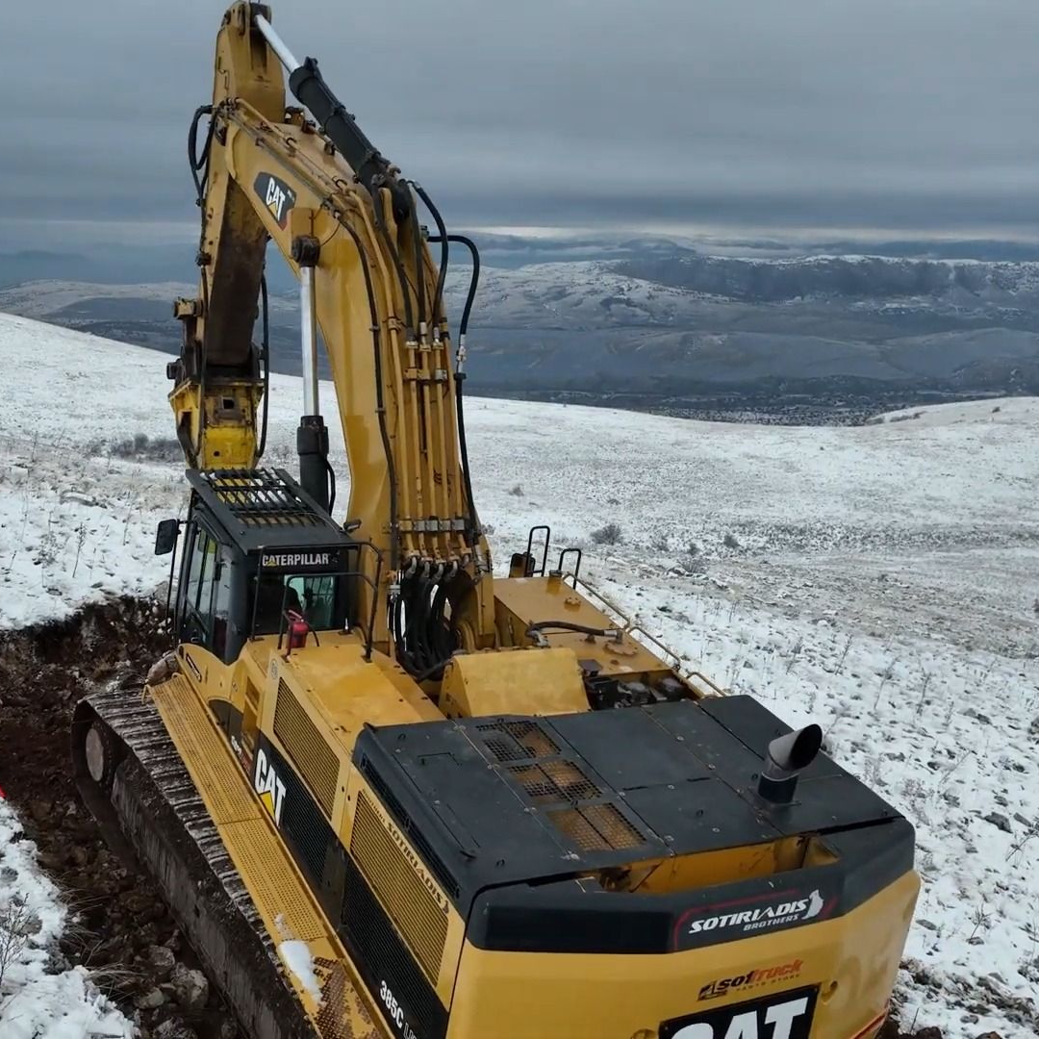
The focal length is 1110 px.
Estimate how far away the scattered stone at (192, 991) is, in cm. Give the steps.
Opposite edges: (190, 967), (190, 1013)
True size: about 30.5 cm
Size in pixels = 1013 - 967 = 46 px
Distance from the camera = focal length * true size / size in pixels = 1110 * 30.5 / 46 = 736.0 cm
